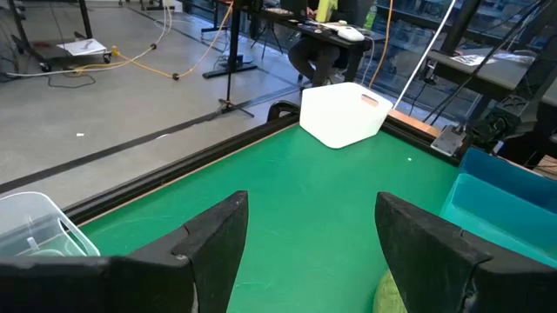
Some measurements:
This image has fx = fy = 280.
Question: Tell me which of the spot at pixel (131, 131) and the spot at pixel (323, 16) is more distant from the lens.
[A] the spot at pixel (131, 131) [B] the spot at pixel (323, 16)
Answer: [B] the spot at pixel (323, 16)

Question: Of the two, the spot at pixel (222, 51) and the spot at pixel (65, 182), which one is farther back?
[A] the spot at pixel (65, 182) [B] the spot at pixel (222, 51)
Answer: [B] the spot at pixel (222, 51)

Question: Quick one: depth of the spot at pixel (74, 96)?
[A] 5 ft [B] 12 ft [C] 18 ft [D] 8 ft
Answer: [D] 8 ft

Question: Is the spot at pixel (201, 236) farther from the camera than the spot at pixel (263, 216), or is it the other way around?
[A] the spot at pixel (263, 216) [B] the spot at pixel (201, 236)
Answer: [A] the spot at pixel (263, 216)

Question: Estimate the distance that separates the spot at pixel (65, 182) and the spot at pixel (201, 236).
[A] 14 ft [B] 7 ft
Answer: [B] 7 ft

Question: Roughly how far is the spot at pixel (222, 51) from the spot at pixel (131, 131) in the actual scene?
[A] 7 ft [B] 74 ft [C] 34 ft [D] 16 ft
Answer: [A] 7 ft

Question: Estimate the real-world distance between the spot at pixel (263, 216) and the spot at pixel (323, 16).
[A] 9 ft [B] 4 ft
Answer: [A] 9 ft

